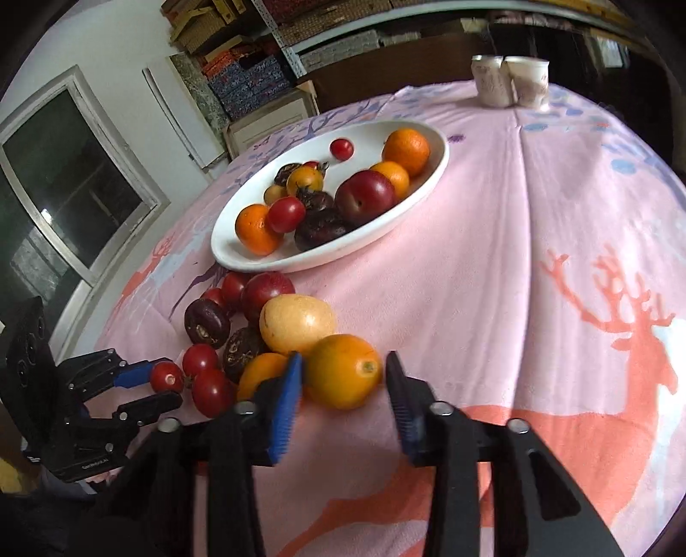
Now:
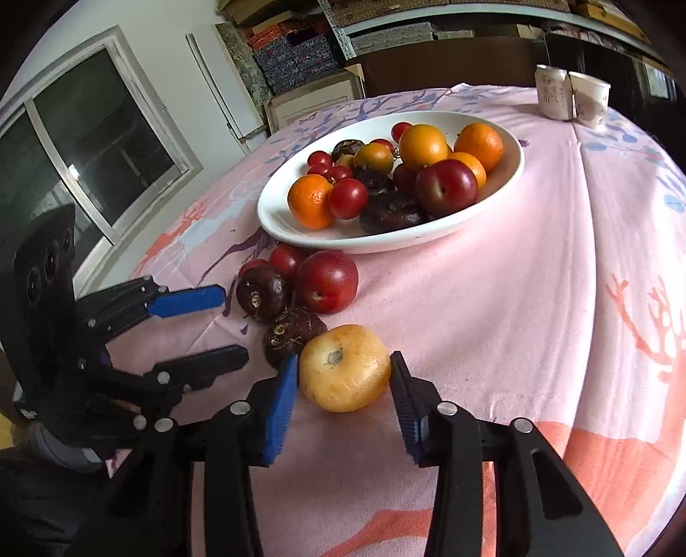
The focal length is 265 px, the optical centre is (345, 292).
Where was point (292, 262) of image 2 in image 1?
[241, 288]
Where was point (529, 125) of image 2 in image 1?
[467, 119]
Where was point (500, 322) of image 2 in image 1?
[426, 316]
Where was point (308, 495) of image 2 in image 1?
[268, 491]
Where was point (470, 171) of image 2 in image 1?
[386, 179]
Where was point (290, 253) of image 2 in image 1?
[239, 279]
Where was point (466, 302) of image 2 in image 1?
[394, 302]
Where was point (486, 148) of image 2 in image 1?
[409, 153]
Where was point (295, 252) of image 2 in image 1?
[242, 278]
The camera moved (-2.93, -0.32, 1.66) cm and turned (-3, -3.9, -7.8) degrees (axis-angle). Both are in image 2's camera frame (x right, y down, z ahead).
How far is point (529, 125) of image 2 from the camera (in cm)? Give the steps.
Match in image 1: (467, 119)
Lens distortion: too large to triangulate
Depth: about 24.6 cm
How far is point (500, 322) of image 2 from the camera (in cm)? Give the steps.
Match in image 1: (426, 316)
Lens distortion: too large to triangulate
Depth: about 12.2 cm
